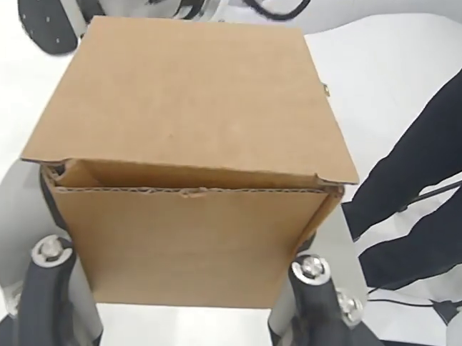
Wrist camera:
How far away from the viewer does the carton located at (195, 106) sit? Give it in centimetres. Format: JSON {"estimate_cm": 10.2}
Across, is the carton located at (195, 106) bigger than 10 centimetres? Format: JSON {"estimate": false}
